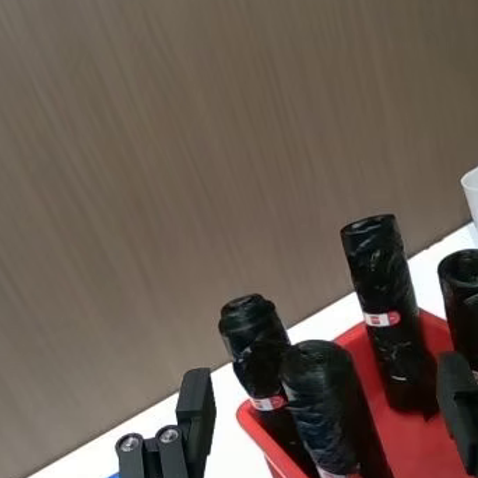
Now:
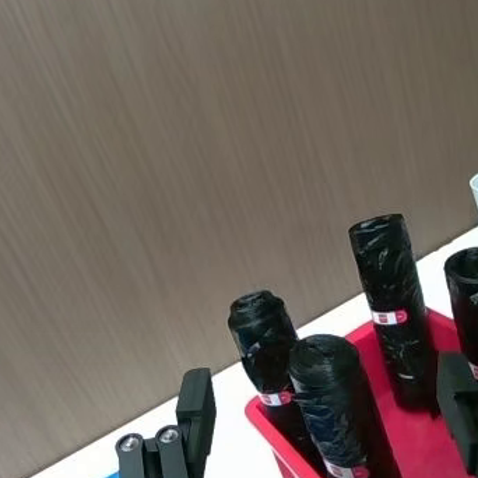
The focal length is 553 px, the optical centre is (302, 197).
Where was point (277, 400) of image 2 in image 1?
[268, 405]
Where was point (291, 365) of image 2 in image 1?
[283, 371]
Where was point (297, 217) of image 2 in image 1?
[287, 216]
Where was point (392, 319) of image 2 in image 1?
[384, 321]
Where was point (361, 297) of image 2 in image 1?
[352, 296]
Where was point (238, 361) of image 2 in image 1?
[229, 363]
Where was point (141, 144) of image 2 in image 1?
[129, 143]
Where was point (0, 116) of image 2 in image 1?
out of view
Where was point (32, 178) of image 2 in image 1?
[17, 178]
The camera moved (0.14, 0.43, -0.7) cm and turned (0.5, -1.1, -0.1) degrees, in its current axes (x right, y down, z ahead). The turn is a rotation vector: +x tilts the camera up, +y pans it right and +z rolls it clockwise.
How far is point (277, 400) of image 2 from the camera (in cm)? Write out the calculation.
Match in image 1: (268, 405)
Lens distortion: small
With the camera's turn undone = (268, 405) rotated by (-0.5, 1.1, 0.1) degrees = (278, 410)
Disparity in y = 410 - 400 = 10 px
Pixels from centre = 410 - 197 = 213 px
Depth = (focal length · move down - pixels from centre · move ahead) / disparity = (553 · 0.43 - 213 · (-0.7)) / 10 = (237.79 - (-149.1)) / 10 = 386.89 / 10 = 38.7 cm
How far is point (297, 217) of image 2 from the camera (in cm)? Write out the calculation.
Match in image 1: (287, 216)
Lens distortion: small
With the camera's turn undone = (287, 216) rotated by (-0.5, 1.1, 0.1) degrees = (298, 221)
Disparity in y = 221 - 217 = 4 px, too small to triangulate
Estimated depth ≈ 60.3 cm
